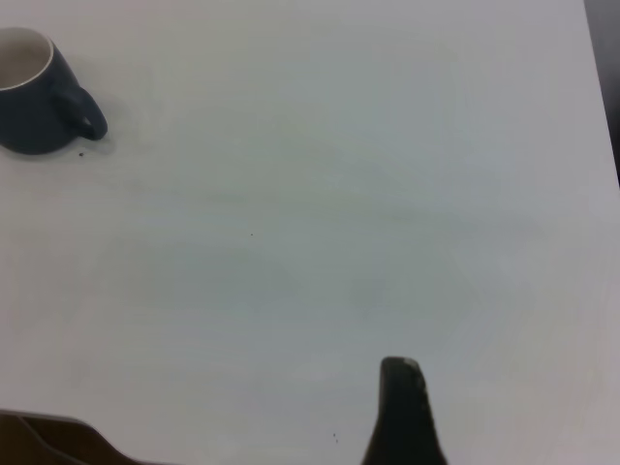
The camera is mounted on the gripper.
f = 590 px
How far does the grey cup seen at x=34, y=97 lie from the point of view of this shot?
50.9 cm

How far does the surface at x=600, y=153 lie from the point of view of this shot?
57.4 cm

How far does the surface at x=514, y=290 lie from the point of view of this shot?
50.5 cm

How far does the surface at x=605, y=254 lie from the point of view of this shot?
52.2 cm

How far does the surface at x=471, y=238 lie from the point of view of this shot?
52.8 cm

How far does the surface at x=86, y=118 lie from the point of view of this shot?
53.9 cm

